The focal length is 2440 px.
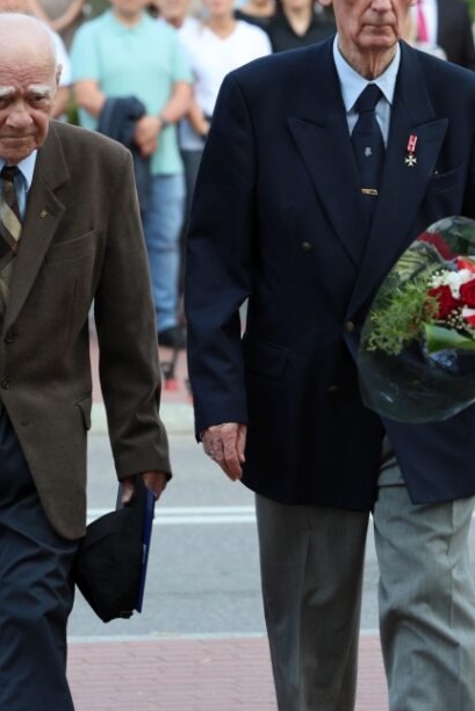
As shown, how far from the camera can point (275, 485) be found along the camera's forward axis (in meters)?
5.48

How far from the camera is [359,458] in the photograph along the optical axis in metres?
5.38

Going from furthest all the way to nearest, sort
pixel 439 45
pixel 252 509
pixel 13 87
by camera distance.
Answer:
pixel 439 45 > pixel 252 509 > pixel 13 87

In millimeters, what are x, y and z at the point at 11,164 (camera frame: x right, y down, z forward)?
(-496, -420, 5357)

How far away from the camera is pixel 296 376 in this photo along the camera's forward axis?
541 centimetres

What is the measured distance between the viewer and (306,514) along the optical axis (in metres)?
5.48

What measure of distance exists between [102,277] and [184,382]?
27.3 ft

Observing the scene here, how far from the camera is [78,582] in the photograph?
5.42 m

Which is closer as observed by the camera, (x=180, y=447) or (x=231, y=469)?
(x=231, y=469)

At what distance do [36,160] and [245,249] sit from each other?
1.65 feet

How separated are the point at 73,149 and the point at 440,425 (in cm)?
102

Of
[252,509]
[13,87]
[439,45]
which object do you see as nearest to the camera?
[13,87]

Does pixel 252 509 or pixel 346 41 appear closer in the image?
pixel 346 41

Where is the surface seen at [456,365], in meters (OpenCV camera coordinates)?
(0.46, 0.02, 5.10)

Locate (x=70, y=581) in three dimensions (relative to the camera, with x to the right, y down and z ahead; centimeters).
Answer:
(-37, 50, 538)

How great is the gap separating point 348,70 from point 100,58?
888 centimetres

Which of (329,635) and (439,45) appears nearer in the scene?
(329,635)

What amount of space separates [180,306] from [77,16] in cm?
316

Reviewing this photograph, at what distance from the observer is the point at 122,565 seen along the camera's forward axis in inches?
210

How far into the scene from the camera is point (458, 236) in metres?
5.11

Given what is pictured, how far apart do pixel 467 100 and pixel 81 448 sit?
114cm

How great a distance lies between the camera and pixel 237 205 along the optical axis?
17.8ft

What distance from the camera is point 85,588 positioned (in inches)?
212
